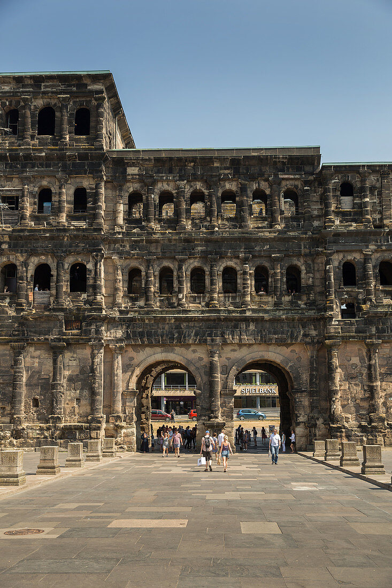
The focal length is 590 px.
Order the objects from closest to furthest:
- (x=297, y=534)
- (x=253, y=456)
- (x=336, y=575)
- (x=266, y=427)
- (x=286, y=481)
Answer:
(x=336, y=575) → (x=297, y=534) → (x=286, y=481) → (x=253, y=456) → (x=266, y=427)

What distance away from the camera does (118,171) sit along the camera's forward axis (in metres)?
36.3

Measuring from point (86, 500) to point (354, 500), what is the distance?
311 inches

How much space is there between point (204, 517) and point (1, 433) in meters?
21.7

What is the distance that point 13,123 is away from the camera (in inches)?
1464

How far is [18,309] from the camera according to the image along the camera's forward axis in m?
34.6

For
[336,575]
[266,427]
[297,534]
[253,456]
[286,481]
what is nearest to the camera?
[336,575]

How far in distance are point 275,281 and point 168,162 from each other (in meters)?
9.76

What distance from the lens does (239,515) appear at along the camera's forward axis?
1511cm

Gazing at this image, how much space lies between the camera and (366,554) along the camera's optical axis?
11.1 m

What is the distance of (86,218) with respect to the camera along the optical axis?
3559cm

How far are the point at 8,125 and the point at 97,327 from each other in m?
14.1

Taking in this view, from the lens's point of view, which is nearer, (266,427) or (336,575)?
(336,575)

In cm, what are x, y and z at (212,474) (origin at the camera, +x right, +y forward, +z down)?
(66, 2448, 746)

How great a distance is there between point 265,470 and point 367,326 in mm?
12559

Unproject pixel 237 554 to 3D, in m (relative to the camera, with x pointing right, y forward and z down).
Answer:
(0.79, 11.19, 4.90)

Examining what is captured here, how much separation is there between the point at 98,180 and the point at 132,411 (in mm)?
13809

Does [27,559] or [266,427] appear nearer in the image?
[27,559]

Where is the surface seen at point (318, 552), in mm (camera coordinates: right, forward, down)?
(2311, 11211, 4890)

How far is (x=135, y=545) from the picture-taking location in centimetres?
1194

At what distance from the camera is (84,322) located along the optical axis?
34.2 metres

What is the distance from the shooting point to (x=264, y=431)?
46.0m
